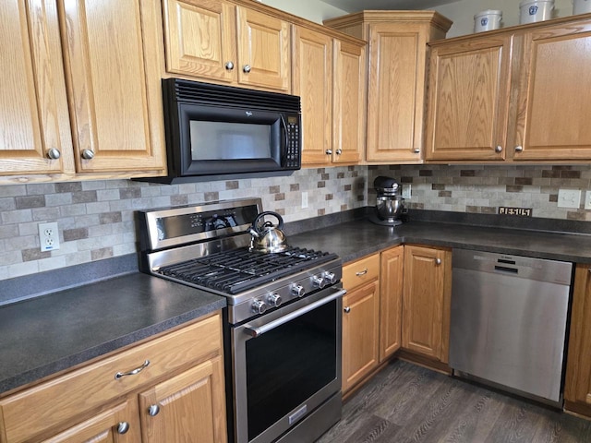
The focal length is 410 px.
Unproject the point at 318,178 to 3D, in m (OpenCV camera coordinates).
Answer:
(0.15, -0.29, 2.77)

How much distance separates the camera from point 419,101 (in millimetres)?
2564

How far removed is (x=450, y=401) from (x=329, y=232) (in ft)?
3.96

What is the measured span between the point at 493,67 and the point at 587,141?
2.11 ft

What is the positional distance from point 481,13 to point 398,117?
74cm

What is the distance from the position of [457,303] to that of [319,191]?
43.8 inches

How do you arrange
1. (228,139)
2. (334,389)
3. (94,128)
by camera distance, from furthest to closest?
(334,389), (228,139), (94,128)

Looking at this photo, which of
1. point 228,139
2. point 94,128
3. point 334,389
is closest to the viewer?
point 94,128

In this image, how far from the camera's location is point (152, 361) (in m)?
1.27

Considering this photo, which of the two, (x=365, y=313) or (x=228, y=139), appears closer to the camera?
(x=228, y=139)

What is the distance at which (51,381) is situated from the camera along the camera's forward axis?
3.43ft

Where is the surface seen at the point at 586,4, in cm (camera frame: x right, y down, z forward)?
(148, -111, 208)

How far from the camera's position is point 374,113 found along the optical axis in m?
2.58

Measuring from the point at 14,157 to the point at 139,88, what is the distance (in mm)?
478

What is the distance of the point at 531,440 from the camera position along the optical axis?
6.50 ft

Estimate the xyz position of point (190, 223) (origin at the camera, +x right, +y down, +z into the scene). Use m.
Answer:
(-0.50, 0.01, 1.94)

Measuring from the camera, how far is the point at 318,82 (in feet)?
7.22

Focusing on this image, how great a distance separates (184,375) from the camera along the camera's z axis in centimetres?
137

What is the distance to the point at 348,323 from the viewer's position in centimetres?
215

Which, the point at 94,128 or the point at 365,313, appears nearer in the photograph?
the point at 94,128

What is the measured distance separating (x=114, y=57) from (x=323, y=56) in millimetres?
1196

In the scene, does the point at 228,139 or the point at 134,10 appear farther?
the point at 228,139

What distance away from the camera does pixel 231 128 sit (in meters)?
1.73
